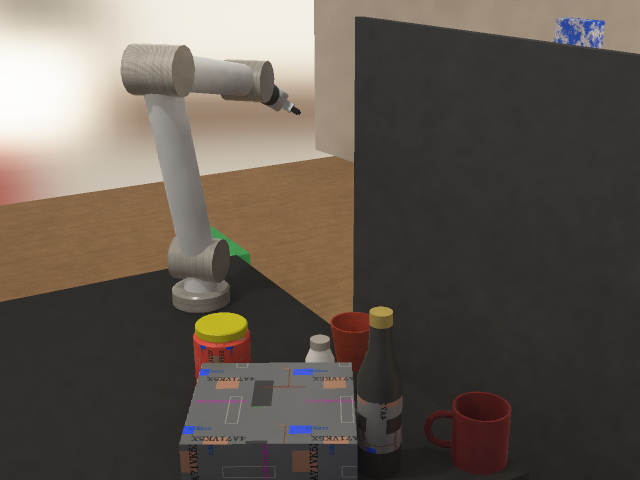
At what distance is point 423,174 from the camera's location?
1763 mm

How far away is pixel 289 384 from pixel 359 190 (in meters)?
0.91

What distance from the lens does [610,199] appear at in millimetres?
1332

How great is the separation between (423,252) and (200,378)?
76.3 centimetres

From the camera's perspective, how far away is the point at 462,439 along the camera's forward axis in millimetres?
1113

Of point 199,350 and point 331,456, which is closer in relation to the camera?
point 331,456

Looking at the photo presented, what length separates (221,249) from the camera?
63.19 inches

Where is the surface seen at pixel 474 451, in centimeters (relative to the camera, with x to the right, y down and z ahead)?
(20.5, 28.1, 110.8)

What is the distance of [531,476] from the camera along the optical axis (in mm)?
1626

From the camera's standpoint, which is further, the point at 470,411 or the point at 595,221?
the point at 595,221

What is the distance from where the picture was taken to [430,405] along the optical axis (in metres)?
1.28

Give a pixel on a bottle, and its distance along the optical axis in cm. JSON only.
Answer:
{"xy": [379, 401], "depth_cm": 106.9}

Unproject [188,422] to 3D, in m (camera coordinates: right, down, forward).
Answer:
(-0.169, 0.235, 1.075)

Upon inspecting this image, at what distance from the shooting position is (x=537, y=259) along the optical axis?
1.50m

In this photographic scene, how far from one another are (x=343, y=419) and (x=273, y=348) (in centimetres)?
40.5

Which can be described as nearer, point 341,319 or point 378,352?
point 378,352

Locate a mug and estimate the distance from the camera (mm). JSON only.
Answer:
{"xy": [475, 437], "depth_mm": 1100}

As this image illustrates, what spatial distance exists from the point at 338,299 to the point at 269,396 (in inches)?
108.87

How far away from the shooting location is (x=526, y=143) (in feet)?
4.84
